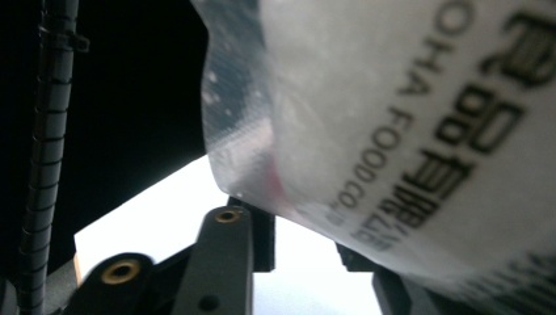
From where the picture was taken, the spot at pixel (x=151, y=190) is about 15.7 inches away.
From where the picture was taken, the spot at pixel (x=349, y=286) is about 9.2 inches away.
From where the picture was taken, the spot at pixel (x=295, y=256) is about 10.5 inches away.
